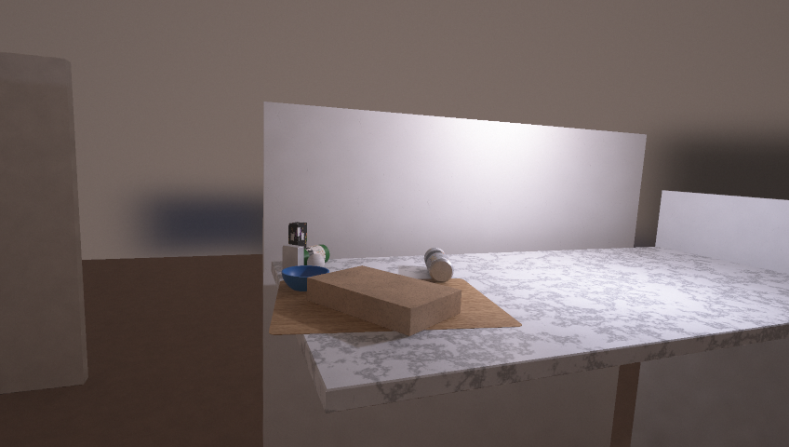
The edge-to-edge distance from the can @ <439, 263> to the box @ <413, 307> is 125 mm.
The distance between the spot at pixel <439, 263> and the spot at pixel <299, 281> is 299 mm.
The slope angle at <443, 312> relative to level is 90°.
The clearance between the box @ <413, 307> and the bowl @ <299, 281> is 18 mm.
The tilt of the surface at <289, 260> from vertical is 0°.
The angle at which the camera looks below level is 8°.
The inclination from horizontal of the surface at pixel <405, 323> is 90°.
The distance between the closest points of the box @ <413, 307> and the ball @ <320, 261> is 135 mm.
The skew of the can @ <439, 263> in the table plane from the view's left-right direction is 89°.
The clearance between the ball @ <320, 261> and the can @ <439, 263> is 233 mm.
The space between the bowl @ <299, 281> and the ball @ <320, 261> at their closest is 71 mm.
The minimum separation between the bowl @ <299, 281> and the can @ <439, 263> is 216 mm.
